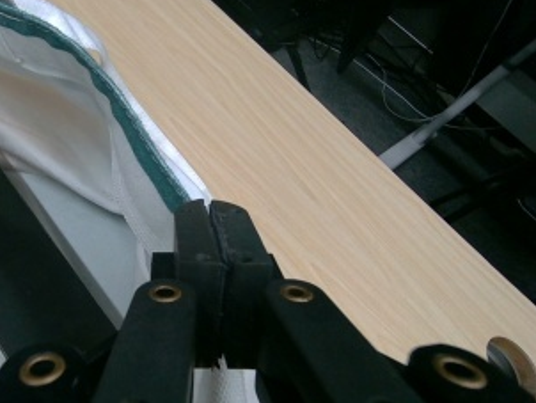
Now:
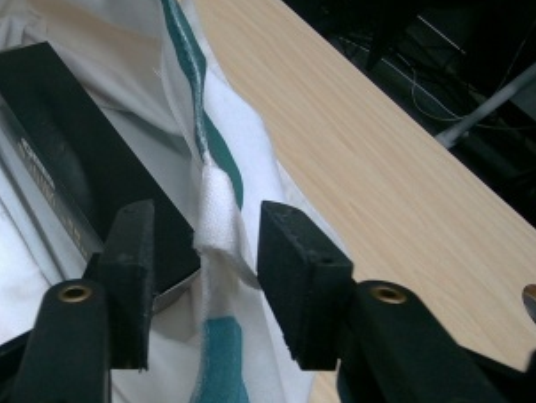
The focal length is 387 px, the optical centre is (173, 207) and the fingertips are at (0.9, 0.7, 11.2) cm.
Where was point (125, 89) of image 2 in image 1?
[60, 163]
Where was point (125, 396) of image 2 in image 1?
out of view
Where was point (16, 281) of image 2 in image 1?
out of view
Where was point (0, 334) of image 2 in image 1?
out of view
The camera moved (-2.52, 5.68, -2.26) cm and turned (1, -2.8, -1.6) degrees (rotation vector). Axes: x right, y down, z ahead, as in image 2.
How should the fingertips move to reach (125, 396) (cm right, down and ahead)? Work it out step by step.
Match in image 1: out of view, so can't triangulate
Depth ≈ 20.6 cm
Right of the camera = (x − centre x) × depth / focal length = (125 − 173) × 20.6 / 387 = -2.6 cm
Down from the camera = (y − centre y) × depth / focal length = (396 − 207) × 20.6 / 387 = 10.1 cm
Offset = (right, down, depth) − fingertips = (-2.6, 10.1, 20.6) − (0.9, 0.7, 11.2) = (-3.5, 9.4, 9.4) cm
Between the fingers? no
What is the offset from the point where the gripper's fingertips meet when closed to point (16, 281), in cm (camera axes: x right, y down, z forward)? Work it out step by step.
Match in image 1: out of view, so can't triangulate
Depth ≈ 20.9 cm
Right of the camera = (x − centre x) × depth / focal length = (16 − 173) × 20.9 / 387 = -8.5 cm
Down from the camera = (y − centre y) × depth / focal length = (281 − 207) × 20.9 / 387 = 4.0 cm
Offset = (right, down, depth) − fingertips = (-8.5, 4.0, 20.9) − (0.9, 0.7, 11.2) = (-9.4, 3.3, 9.7) cm
Between the fingers? no
